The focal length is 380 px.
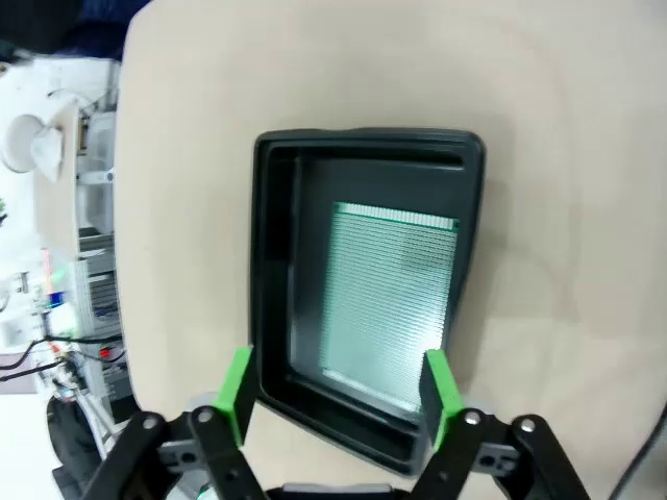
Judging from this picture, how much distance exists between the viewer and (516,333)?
6.89 inches

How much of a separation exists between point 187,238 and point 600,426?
1.187 ft

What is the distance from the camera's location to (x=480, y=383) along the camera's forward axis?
0.19 meters

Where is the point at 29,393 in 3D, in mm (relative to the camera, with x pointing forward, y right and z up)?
(1869, -2136, -947)

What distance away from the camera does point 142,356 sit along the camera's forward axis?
0.47 m

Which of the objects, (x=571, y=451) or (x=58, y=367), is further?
(x=58, y=367)

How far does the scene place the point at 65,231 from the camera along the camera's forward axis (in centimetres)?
117.2

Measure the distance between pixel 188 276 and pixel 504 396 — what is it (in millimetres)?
299

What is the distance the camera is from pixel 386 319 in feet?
0.72

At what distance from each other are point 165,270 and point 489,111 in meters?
0.35

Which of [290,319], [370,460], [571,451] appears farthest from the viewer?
[290,319]

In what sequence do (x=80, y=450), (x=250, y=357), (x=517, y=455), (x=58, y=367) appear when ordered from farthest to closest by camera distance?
(x=58, y=367) > (x=80, y=450) > (x=250, y=357) > (x=517, y=455)

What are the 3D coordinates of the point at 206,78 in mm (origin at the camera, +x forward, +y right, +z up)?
(297, -114, 163)

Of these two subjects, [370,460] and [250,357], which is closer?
[250,357]

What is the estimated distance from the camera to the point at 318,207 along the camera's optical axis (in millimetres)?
238

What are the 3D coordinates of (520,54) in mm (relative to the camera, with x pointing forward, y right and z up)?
(150, 93, 102)

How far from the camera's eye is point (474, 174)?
0.15 metres

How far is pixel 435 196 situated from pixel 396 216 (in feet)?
0.09

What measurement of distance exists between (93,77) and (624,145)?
320.7cm

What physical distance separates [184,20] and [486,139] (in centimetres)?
33.2

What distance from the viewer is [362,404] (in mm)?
239

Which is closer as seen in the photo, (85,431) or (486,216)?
(486,216)

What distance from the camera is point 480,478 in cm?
19.4
